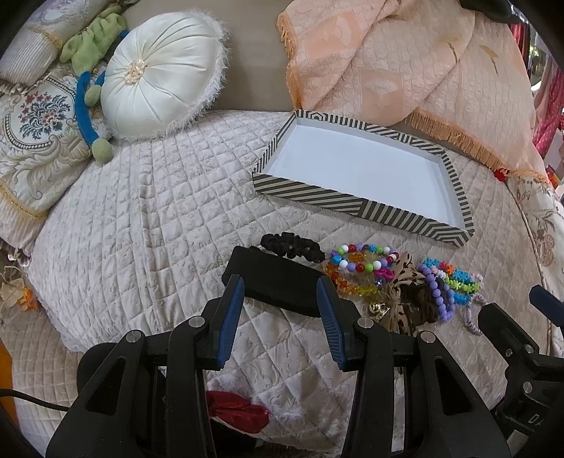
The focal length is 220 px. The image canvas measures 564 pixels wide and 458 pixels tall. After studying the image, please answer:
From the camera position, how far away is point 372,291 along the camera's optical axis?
19.4 centimetres

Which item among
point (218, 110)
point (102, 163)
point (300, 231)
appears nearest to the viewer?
point (300, 231)

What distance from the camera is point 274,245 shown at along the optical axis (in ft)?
0.698

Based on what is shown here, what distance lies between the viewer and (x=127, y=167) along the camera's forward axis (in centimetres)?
36.8

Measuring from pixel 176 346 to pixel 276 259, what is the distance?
147mm

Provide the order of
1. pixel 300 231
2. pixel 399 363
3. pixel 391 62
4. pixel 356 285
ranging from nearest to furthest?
pixel 399 363 → pixel 356 285 → pixel 300 231 → pixel 391 62

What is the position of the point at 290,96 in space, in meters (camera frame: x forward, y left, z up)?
(0.472, -0.029, 0.339)

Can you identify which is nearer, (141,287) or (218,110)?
(141,287)

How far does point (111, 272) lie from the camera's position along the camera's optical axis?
22.6 cm

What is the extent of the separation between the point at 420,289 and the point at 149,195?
0.397m

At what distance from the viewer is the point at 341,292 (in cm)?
21.0

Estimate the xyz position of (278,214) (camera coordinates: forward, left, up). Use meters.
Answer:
(0.281, 0.000, 0.022)

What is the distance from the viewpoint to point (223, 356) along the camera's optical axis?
6.8 centimetres

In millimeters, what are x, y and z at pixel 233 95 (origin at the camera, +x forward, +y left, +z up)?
(508, 124, 374)

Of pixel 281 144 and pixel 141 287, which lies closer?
pixel 141 287

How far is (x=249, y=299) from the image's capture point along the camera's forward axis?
0.210 metres

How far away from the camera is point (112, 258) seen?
0.238 m

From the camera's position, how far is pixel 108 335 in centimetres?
18.6

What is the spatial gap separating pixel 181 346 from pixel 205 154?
0.373 meters

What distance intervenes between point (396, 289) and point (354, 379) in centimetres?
9.7

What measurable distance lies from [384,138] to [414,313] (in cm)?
34.5

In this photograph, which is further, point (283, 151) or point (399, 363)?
point (283, 151)

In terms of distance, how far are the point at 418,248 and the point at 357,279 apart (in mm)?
114
